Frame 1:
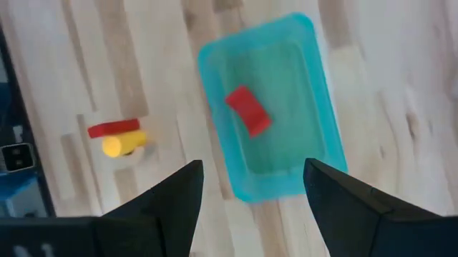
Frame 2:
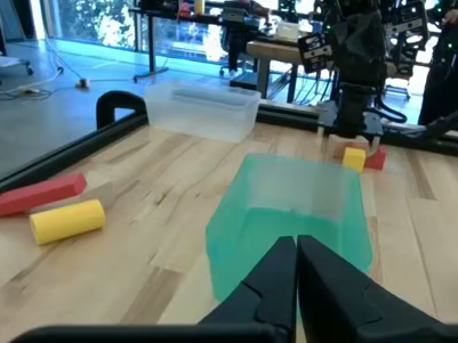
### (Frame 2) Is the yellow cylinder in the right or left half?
left

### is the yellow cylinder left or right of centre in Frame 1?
left

